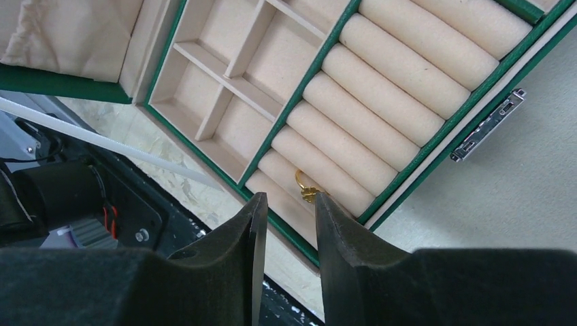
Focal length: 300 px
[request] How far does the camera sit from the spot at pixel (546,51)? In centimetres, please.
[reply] It's about 10.8 cm away.
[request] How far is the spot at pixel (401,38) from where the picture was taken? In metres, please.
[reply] Close to 0.129 m.
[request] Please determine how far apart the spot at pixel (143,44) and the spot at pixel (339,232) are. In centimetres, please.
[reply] Roughly 17.0 cm in a straight line.
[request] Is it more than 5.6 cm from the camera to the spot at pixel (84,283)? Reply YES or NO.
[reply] NO
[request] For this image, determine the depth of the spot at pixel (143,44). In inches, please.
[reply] It's 7.2 in away.
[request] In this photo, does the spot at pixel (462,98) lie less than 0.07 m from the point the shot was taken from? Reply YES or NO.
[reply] NO
